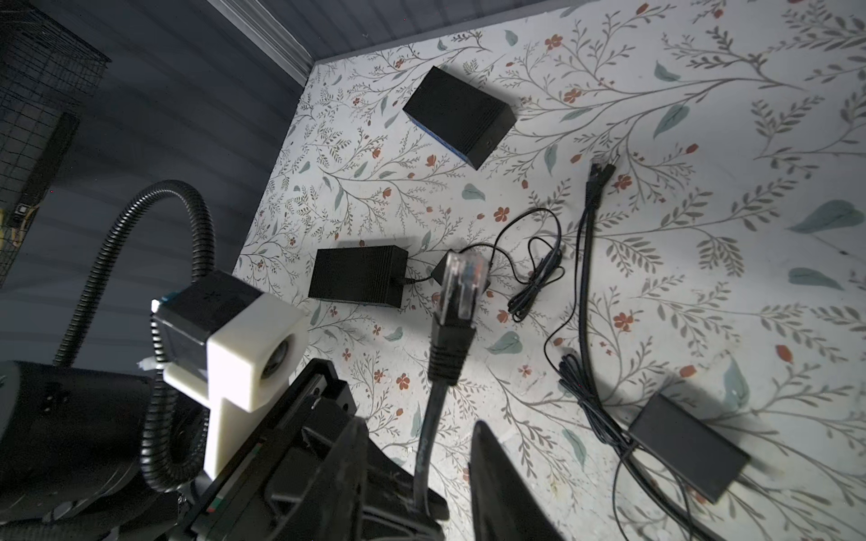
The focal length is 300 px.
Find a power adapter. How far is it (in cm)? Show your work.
Location: (699, 455)
Endpoints: (670, 469), (704, 423)
Apparent size = sqrt((704 - 670)^2 + (469 - 423)^2) = 57 px
Physical size ≈ 3.3 cm
Depth = focal length * physical size / apparent size = 300 * 3.3 / 57 = 17.4 cm
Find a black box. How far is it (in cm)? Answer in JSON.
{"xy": [458, 113], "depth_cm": 35.5}
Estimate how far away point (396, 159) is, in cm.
43.2
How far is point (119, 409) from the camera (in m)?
0.154
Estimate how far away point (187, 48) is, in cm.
53.7
